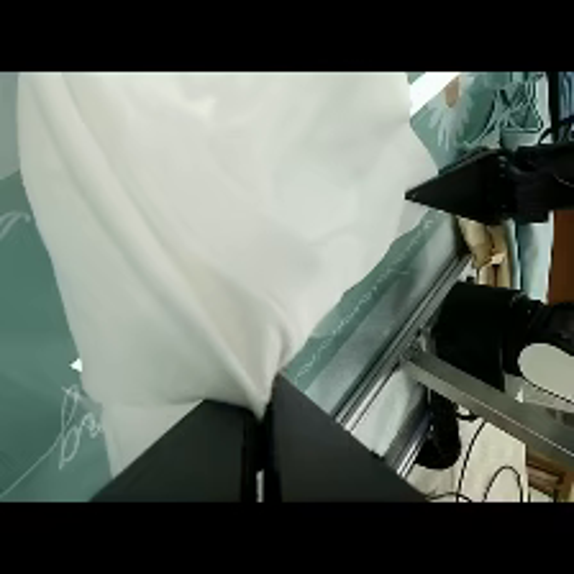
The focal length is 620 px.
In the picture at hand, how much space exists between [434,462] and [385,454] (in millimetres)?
97

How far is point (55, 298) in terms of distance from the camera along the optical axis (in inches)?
12.28

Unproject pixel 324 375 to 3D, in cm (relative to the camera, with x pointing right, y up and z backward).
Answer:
(4.9, -6.8, -53.1)

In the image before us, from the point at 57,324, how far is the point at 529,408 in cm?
40.6

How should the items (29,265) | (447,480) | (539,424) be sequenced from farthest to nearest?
(447,480), (539,424), (29,265)

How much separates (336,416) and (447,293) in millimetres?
204

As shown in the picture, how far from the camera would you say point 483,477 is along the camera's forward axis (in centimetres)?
96.2

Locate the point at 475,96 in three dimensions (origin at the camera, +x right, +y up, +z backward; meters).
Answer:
(0.235, 0.226, -0.693)

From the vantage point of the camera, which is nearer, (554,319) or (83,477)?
(83,477)

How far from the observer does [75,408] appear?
333 millimetres

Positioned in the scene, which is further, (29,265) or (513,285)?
(513,285)

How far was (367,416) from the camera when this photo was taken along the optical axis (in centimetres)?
59.6

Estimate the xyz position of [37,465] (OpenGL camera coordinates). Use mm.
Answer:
(-119, -88, -320)

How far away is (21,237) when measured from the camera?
0.291m

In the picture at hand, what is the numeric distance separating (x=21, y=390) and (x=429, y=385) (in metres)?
0.406

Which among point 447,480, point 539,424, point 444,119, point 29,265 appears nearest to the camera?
point 29,265

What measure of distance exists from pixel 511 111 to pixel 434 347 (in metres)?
0.297

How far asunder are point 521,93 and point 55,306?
0.641 m

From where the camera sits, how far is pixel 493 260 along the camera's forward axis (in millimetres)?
727

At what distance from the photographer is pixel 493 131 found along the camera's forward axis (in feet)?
2.251

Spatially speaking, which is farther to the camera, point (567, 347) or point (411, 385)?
point (411, 385)

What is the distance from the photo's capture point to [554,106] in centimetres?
82.1

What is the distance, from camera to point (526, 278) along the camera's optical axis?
75.9cm
